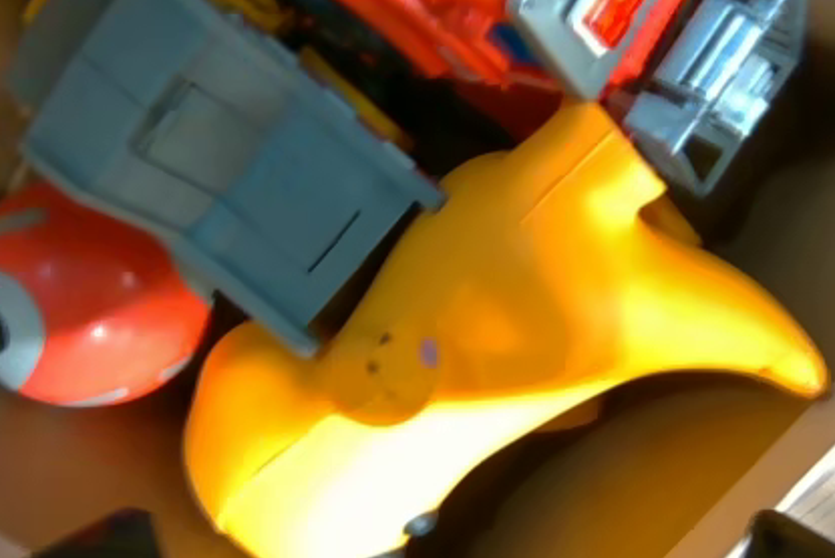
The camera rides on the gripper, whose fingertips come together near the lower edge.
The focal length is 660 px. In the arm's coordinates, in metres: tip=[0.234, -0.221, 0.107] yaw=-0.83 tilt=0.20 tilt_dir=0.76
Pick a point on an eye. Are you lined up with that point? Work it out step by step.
Eye: at (1, 319)
Going straight down, the gripper lands at: (437, 446)
Gap right in the image: about -0.093 m
Gap up in the image: about 0.020 m
Image right, in the arm's axes = (cos(yaw), sin(yaw)) = (cos(-0.83), sin(-0.83)) = (0.675, -0.738)
Image up, in the arm's axes = (-sin(yaw), cos(yaw)) = (0.738, 0.675)
Move = gap right * image right + gap up * image up = -0.093 * (0.675, -0.738) + 0.020 * (0.738, 0.675) = (-0.048, 0.082) m
Target = tip + move = (0.234, -0.221) + (-0.048, 0.082) = (0.186, -0.139) m
Distance to move = sqrt((-0.048)^2 + 0.082^2) = 0.095 m
Lined up (within 0.02 m)? 0.095 >= 0.02, so no
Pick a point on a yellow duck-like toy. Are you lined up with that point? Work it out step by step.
Yellow duck-like toy: at (546, 299)
Going straight down, the gripper lands at: (437, 446)
Gap right in the image: about 0.019 m
Gap up in the image: about 0.030 m
Image right, in the arm's axes = (cos(yaw), sin(yaw)) = (cos(-0.83), sin(-0.83)) = (0.675, -0.738)
Image up, in the arm's axes = (-sin(yaw), cos(yaw)) = (0.738, 0.675)
Move = gap right * image right + gap up * image up = 0.019 * (0.675, -0.738) + 0.030 * (0.738, 0.675) = (0.035, 0.006) m
Target = tip + move = (0.234, -0.221) + (0.035, 0.006) = (0.269, -0.215) m
Distance to move = sqrt(0.035^2 + 0.006^2) = 0.036 m
Lined up (within 0.02 m)? 0.036 >= 0.02, so no
